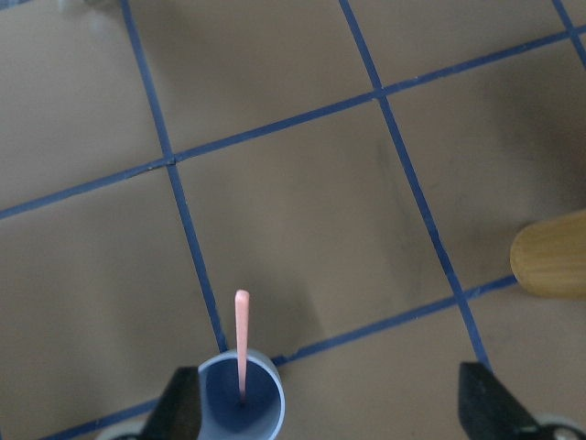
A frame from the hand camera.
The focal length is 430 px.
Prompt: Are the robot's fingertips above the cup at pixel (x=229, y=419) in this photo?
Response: Yes.

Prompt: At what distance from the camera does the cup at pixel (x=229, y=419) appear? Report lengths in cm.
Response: 38.5 centimetres.

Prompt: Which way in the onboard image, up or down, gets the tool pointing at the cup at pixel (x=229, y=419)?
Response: Down.

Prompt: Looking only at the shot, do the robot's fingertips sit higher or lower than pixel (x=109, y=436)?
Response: Higher.

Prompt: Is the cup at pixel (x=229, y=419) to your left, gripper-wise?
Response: Yes.

